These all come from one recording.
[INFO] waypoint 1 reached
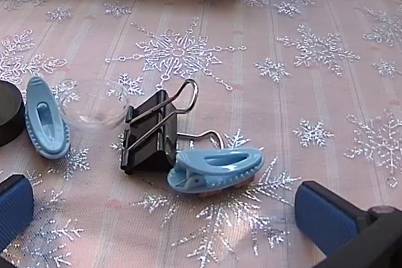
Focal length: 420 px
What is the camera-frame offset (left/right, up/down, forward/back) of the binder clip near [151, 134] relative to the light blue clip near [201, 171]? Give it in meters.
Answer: left: 0.018 / up: 0.012 / forward: 0.013
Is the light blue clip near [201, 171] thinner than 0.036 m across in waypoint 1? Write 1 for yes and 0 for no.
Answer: 1
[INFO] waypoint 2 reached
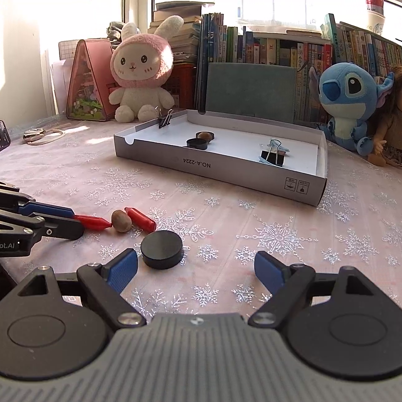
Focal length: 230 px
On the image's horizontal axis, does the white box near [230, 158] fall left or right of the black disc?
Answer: right
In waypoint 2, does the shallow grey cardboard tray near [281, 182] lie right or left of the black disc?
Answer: right
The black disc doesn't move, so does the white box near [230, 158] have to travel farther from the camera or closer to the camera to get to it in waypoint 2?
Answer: closer
